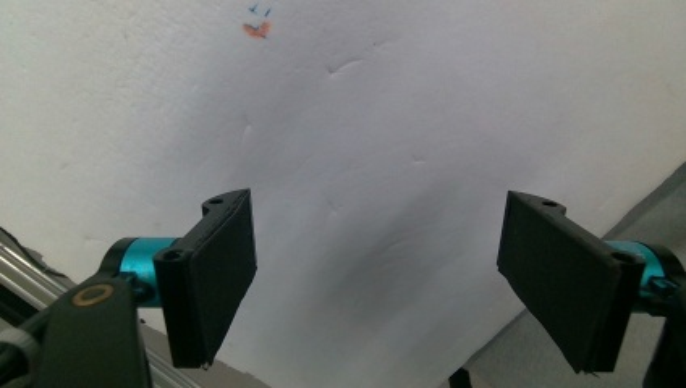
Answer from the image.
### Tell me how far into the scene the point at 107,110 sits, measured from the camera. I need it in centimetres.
13.8 centimetres.

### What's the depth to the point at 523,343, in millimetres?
153 millimetres.

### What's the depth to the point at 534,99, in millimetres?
126 millimetres.

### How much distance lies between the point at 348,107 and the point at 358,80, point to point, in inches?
0.4 inches.

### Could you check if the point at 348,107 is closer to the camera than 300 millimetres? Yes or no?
Yes.

